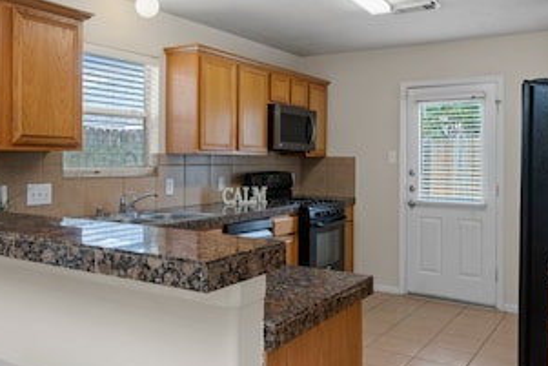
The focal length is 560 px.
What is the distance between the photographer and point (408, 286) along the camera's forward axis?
556 cm

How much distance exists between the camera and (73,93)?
9.95 ft

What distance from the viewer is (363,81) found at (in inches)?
224

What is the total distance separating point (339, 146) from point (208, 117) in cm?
208

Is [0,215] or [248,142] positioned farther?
[248,142]

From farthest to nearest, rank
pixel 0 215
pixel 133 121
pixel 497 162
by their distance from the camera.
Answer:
pixel 497 162 → pixel 133 121 → pixel 0 215

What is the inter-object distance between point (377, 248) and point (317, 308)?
14.0 feet

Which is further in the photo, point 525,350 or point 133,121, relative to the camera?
point 133,121

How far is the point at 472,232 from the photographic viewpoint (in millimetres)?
5248

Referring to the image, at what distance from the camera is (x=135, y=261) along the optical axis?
1098 mm

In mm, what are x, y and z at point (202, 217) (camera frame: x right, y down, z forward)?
(-480, 225, 3716)

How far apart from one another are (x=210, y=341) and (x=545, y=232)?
2.36 meters

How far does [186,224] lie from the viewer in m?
3.57

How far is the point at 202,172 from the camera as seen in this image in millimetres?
4686

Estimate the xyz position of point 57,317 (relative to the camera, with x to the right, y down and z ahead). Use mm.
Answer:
(-622, 383, 1584)

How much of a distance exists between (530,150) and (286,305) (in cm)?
209

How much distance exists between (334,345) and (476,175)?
393 centimetres

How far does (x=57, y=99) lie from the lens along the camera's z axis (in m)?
2.93

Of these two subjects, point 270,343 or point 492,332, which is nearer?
point 270,343

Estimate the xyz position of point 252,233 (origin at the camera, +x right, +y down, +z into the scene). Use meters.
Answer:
(-0.17, 0.37, 4.15)

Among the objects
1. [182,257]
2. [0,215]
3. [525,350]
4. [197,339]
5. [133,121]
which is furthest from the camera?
[133,121]

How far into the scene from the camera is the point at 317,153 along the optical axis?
18.9 feet

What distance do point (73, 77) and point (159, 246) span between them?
2.17m
